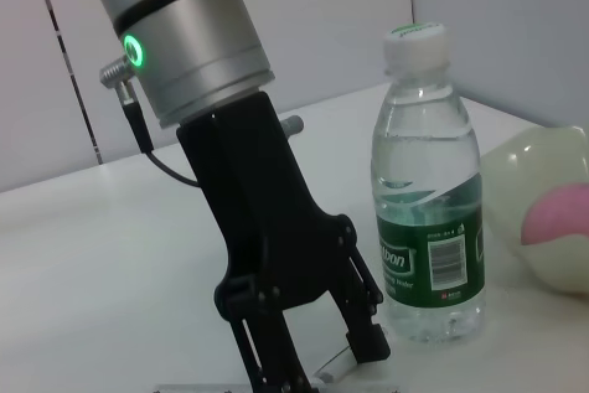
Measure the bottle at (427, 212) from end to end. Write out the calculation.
Actual size: about 18.0 cm
Edge pixels: (419, 24), (433, 341)
Size in the image = sqrt((433 - 419)^2 + (341 - 24)^2) = 317 px
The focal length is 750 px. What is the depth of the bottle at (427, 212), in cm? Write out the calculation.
Depth = focal length * actual size / size in the image = 750 * 18.0 / 317 = 42.6 cm
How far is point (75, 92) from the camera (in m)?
0.817
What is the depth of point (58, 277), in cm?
62.0
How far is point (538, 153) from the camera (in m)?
0.556
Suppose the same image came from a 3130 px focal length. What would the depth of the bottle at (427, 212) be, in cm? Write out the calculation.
Depth = focal length * actual size / size in the image = 3130 * 18.0 / 317 = 177.7 cm
